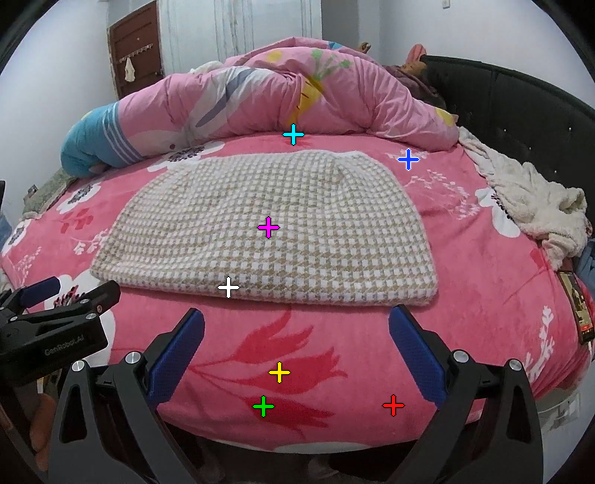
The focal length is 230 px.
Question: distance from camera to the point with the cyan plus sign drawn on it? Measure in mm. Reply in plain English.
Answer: Depth: 643 millimetres.

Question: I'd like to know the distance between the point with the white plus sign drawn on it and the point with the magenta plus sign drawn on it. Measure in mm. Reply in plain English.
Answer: ~82 millimetres

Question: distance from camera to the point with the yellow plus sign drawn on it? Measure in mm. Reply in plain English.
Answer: Roughly 183 millimetres from the viewpoint.

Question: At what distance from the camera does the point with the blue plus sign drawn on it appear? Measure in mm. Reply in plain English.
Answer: The depth is 502 millimetres.

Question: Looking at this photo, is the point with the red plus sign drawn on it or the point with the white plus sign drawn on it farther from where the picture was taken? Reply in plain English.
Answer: The point with the white plus sign drawn on it is the farther one.

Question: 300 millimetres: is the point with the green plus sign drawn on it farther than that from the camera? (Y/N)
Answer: N

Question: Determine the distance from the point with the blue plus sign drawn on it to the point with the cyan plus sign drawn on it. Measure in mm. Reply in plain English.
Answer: roughly 344 millimetres

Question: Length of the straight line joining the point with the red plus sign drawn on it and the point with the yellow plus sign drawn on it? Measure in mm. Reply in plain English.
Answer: I get 108 millimetres.

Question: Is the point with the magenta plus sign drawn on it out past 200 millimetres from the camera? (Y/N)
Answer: Y

